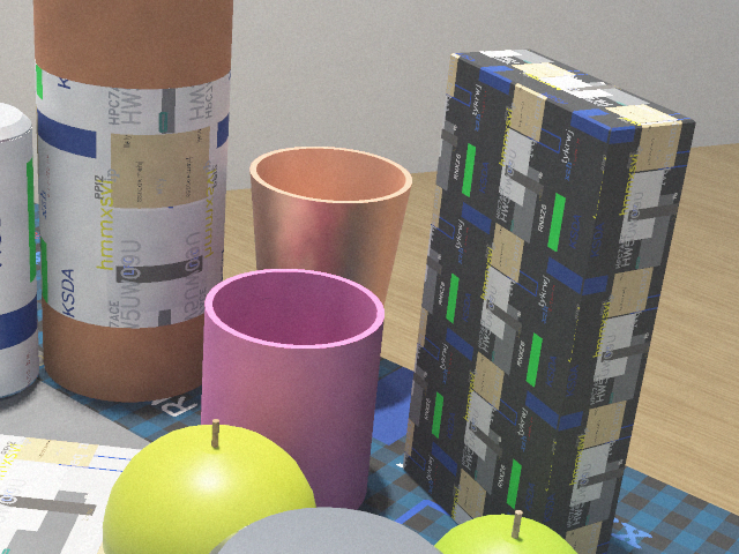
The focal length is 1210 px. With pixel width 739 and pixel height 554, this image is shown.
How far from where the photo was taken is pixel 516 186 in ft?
1.46

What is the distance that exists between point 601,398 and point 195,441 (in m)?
0.15

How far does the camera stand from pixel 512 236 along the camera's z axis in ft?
1.49

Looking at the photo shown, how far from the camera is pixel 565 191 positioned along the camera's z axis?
42.2 cm

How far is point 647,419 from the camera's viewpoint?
2.48 meters

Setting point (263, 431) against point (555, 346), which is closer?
point (555, 346)

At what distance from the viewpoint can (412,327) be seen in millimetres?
2767

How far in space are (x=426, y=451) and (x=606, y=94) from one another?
0.18 metres

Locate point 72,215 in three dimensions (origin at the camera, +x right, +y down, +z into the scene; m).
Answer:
(-0.134, -0.028, 0.549)

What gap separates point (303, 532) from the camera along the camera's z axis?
0.993 feet

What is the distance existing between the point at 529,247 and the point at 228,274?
252.8 cm

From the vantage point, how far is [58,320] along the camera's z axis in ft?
1.90

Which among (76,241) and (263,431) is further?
(76,241)

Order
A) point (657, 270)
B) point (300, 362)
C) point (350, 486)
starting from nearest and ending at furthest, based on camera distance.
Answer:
point (657, 270), point (300, 362), point (350, 486)

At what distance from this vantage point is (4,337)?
1.831 feet

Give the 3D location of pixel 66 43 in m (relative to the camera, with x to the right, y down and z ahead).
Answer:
(-0.129, -0.099, 0.517)

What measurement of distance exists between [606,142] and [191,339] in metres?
0.26
